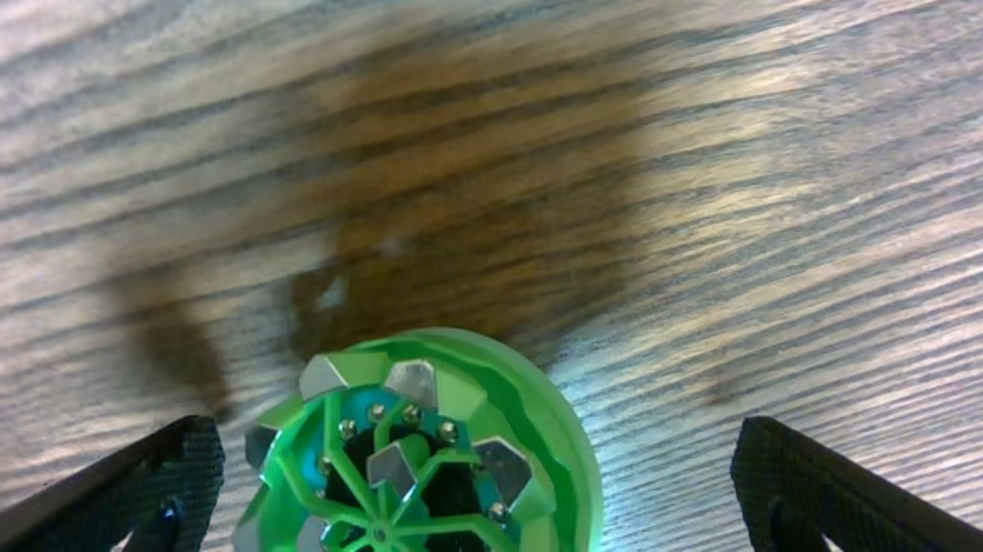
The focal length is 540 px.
Taken left-right from the claw, the green toy at pixel (418,434) is located 0.3 inches left.
